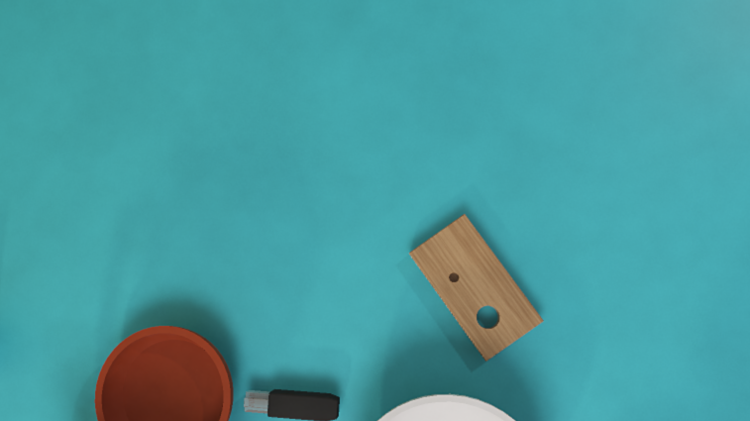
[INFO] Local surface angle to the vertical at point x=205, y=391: 90 degrees
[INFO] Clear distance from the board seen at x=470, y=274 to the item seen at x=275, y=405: 8.4 centimetres
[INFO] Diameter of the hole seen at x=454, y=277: 0.6 centimetres
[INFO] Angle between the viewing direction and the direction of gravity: 10 degrees
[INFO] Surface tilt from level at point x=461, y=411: 52 degrees
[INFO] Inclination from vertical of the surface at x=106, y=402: 10 degrees
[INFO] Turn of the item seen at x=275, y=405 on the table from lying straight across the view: 3 degrees
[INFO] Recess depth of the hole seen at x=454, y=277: 0.5 centimetres
